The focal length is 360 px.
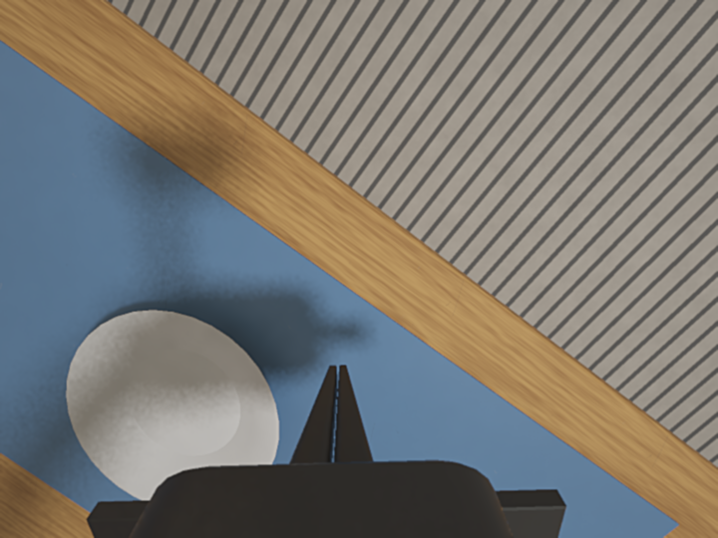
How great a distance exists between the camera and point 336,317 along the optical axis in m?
0.236

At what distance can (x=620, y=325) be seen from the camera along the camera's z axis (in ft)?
3.333

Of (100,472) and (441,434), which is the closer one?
(441,434)

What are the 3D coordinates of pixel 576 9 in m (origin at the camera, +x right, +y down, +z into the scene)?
(0.532, -0.634, 0.871)

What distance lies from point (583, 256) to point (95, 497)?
111.2 cm

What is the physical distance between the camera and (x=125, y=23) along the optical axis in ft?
0.702

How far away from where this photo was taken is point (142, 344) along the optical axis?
246mm

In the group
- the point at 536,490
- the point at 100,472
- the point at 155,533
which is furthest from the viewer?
the point at 100,472

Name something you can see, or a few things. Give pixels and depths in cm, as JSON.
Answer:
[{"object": "plate", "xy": [168, 401], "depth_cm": 25.9}]

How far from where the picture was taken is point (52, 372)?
0.887ft

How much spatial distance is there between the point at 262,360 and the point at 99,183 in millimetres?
159

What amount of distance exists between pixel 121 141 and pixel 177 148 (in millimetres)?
36

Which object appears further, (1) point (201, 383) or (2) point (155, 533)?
(1) point (201, 383)

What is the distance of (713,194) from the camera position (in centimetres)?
92.2

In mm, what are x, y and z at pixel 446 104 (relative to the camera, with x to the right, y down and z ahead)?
(232, -438, 947)

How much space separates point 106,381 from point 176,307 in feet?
0.247

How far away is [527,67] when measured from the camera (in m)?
0.908

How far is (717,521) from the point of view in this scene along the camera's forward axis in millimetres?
239
